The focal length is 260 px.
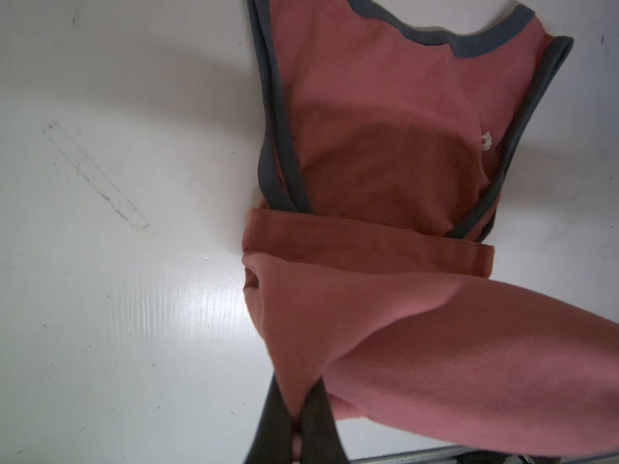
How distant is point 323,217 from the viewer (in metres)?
0.242

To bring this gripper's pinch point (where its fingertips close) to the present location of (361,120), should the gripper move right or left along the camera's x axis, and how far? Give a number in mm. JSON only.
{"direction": "right", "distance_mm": 52}

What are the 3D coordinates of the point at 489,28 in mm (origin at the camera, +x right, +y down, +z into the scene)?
(170, -181, 254)

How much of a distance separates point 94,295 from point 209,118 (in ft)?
0.553

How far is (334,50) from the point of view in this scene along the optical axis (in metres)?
0.219

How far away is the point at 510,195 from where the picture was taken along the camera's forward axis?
0.994 feet

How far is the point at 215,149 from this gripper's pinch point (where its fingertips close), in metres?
0.179

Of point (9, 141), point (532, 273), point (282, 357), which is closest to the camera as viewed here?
point (282, 357)

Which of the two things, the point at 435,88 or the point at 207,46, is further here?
the point at 435,88

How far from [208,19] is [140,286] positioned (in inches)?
8.19

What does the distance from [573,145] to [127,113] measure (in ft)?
1.502

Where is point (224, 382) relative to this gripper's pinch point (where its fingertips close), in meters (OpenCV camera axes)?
(-0.081, 0.092, 0.165)

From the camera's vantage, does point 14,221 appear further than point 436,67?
No

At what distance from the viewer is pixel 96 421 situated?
23.4cm

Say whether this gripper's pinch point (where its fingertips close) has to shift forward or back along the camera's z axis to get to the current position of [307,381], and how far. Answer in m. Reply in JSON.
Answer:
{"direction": "back", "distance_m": 0.020}

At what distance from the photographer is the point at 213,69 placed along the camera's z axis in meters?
0.199

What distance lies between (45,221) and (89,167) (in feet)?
0.172

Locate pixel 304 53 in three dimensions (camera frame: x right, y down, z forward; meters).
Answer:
(-0.005, -0.137, 0.214)

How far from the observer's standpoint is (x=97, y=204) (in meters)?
0.197

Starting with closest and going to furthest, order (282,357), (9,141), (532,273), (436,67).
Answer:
(282,357) → (9,141) → (436,67) → (532,273)

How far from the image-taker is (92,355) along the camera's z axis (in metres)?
0.220

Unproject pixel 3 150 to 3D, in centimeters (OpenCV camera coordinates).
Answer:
(-22.0, -5.4, 17.5)

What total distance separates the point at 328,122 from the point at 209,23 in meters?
0.115

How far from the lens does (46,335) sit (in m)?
0.207

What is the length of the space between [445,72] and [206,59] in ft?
0.706

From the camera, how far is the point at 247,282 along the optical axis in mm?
230
